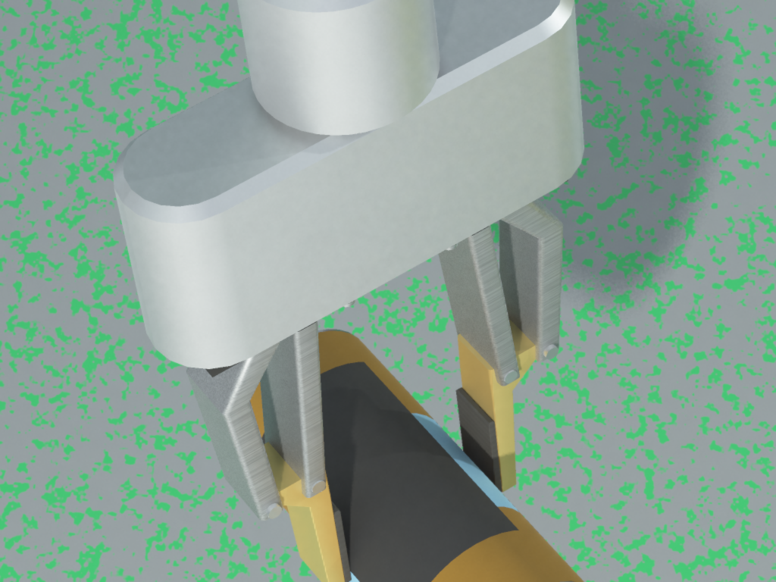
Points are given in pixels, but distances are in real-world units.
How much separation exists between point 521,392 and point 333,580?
20.3 centimetres

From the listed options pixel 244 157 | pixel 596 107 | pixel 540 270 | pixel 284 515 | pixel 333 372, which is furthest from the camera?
pixel 596 107

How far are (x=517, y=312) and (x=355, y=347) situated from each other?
0.242 ft

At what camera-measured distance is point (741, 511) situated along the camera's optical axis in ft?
3.670

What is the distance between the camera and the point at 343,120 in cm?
81.2

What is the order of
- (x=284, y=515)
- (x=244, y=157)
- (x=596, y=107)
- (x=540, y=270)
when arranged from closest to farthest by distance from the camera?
(x=244, y=157)
(x=540, y=270)
(x=284, y=515)
(x=596, y=107)

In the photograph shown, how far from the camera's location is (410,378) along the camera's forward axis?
1.141 meters

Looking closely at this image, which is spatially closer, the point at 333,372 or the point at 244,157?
the point at 244,157

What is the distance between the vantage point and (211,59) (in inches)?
47.25

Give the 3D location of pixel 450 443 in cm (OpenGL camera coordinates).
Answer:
(1.9, -4.7, -96.9)

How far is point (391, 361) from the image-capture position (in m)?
1.144

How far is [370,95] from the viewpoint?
2.648ft

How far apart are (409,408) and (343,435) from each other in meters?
0.025

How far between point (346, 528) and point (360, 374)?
0.176 ft

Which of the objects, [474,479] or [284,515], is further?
[284,515]

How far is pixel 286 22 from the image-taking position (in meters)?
0.790

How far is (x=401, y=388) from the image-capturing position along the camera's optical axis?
98.7 cm

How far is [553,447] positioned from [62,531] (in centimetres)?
17.6

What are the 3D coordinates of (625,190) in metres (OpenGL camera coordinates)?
(0.088, 0.037, -1.176)

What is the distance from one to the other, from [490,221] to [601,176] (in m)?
0.309

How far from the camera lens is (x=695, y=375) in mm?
1142

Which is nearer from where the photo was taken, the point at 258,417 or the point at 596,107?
the point at 258,417

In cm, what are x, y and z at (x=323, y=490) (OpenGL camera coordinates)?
(-1.9, -5.8, -92.3)
